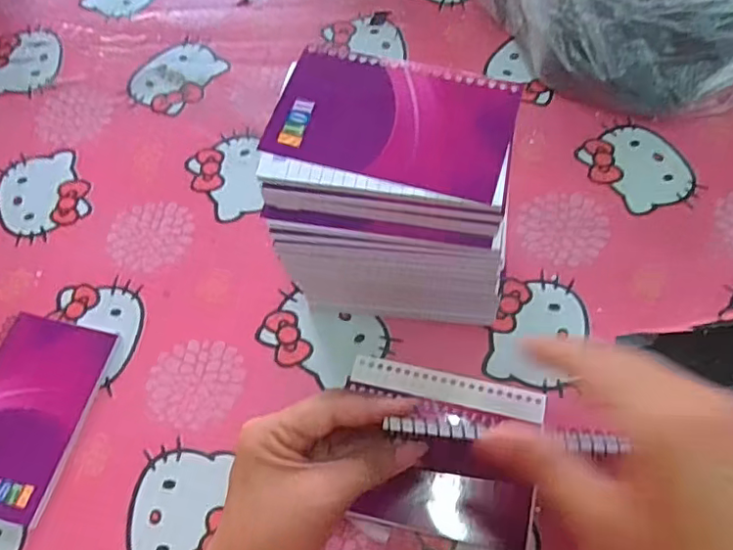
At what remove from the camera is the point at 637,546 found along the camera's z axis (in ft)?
0.624

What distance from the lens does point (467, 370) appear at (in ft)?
1.305

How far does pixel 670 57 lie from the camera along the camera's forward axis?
1.412ft

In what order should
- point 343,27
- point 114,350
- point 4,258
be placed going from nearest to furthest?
point 114,350 < point 4,258 < point 343,27

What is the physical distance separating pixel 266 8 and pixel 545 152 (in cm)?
30.5

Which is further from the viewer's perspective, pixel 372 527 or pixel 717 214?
pixel 717 214

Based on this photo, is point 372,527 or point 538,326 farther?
point 538,326

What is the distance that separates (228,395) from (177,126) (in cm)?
24.8

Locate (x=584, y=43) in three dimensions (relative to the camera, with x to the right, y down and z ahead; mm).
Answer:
(169, -179, 448)

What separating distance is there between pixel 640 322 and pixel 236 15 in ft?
1.499

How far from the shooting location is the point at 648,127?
46.9 centimetres

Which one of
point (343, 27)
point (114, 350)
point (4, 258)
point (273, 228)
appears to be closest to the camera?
point (273, 228)

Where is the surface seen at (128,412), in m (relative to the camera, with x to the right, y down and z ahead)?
(-0.162, 0.094, 0.408)

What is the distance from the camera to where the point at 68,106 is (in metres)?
0.538

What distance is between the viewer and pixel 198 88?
0.532 meters

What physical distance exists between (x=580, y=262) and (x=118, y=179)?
376 millimetres

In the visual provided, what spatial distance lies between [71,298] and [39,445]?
0.358ft

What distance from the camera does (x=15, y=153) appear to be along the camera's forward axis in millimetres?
515

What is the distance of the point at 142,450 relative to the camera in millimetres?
395

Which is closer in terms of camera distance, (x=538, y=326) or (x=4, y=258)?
(x=538, y=326)

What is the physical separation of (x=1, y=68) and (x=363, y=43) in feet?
1.110

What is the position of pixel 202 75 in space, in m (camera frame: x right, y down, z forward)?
(-0.148, -0.180, 0.537)

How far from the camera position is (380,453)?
313 millimetres
